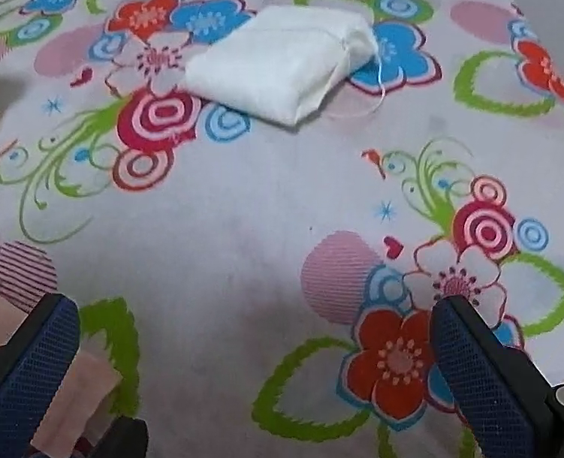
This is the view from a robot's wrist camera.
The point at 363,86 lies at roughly 235 mm from the camera.
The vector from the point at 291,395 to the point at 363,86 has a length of 162 mm.
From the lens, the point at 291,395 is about 145 mm away.
